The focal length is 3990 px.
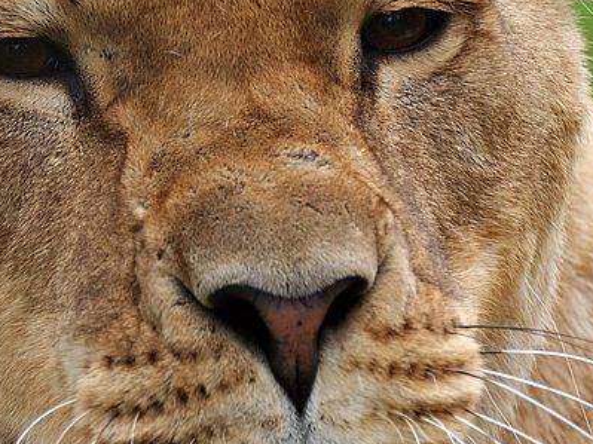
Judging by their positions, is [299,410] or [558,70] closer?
[299,410]

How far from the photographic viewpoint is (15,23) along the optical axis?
567 centimetres

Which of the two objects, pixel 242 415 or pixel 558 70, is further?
pixel 558 70

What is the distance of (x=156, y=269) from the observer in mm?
5229

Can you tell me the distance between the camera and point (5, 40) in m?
5.73

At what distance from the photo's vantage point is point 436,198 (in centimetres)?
581

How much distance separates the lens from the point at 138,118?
5615 millimetres

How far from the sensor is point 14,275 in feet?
18.7

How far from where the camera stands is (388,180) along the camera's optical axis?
560cm

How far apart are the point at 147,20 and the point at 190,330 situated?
0.68 metres

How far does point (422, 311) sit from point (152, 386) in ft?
1.45

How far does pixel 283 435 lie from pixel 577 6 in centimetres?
228

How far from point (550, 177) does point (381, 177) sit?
2.79ft

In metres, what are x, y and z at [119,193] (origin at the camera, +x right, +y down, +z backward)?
(-0.24, -0.04, -5.51)

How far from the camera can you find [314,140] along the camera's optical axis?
5.47 meters

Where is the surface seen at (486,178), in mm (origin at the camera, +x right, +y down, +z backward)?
(287, -65, -6036)

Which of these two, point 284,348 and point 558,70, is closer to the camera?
point 284,348

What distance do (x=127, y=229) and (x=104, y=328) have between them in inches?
6.6

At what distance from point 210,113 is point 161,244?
1.02 ft

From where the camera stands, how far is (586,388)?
23.2ft

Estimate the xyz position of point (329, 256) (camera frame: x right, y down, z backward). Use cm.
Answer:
(4, 4, -502)
